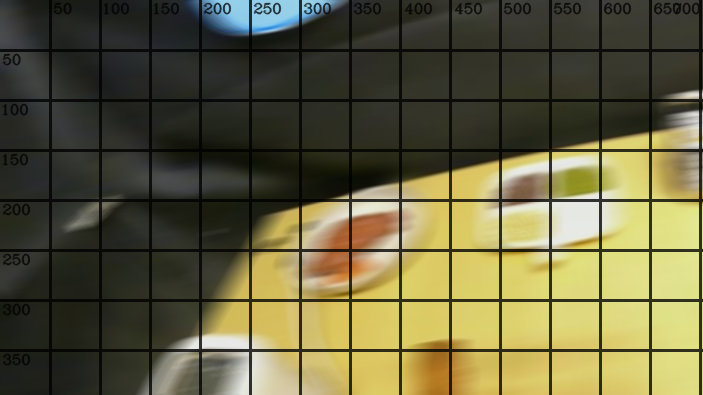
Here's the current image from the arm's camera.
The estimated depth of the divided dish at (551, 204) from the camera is 45.4 centimetres.
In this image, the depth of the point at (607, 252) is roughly 36.8 centimetres.
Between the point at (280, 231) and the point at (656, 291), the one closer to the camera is the point at (656, 291).
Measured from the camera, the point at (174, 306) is 90.6 centimetres away.
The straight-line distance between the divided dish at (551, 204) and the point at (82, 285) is 86.9 centimetres.
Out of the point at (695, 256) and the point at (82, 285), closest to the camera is the point at (695, 256).
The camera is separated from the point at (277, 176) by 81.7 centimetres.
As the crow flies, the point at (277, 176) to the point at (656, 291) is 67.2 centimetres.
